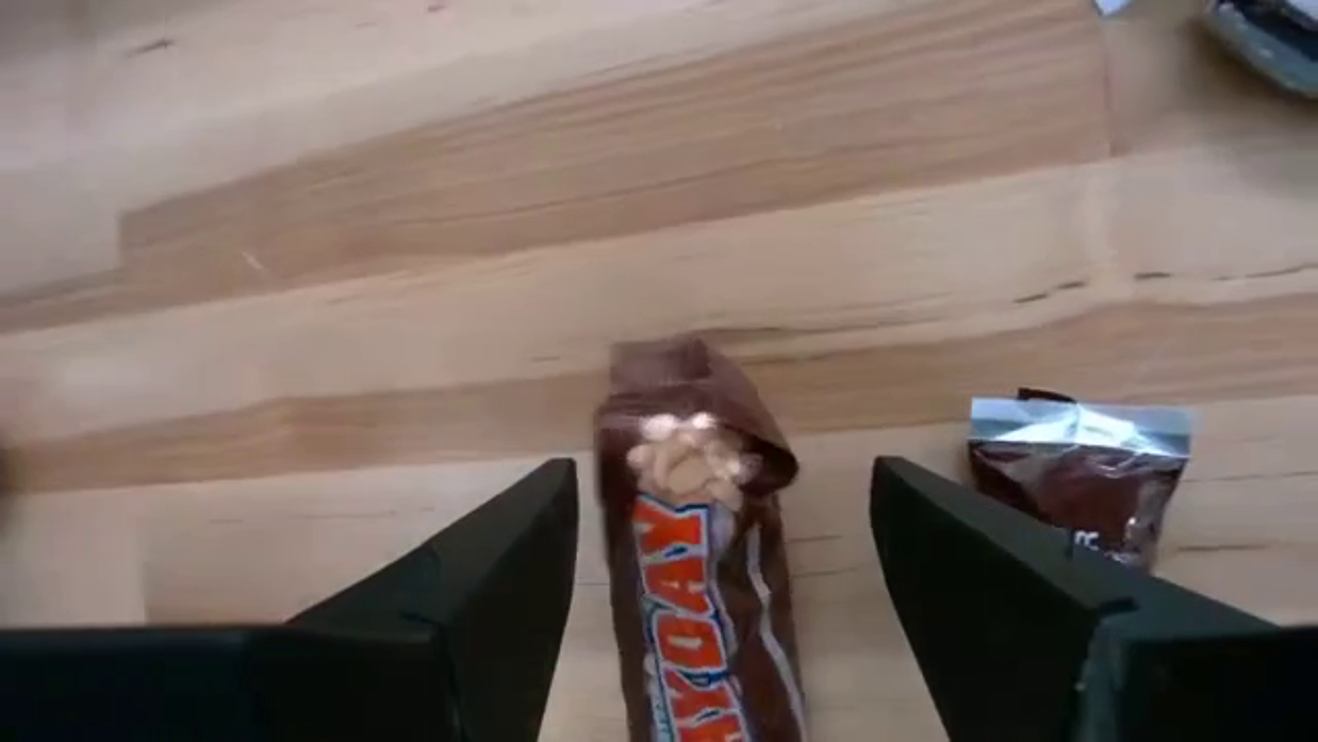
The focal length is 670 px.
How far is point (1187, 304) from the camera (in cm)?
11.4
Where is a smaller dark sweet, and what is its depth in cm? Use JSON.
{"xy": [1082, 475], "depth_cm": 11.1}
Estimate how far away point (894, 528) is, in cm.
9.6
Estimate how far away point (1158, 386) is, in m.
0.12
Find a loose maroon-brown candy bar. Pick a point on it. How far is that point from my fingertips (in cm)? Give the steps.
Where the fingertips would meet: pixel (737, 484), depth ≈ 10.9 cm
Loose maroon-brown candy bar: pixel (697, 557), depth ≈ 10.0 cm
Forward = object depth - fingertip depth = 10.0 - 10.9 = -0.9 cm
Right of the fingertips ≈ -0.7 cm
Down from the fingertips ≈ 0.9 cm
Total distance = √(forward² + right² + down²) = √((-0.9)² + (-0.7)² + 0.9²) = 1.5 cm
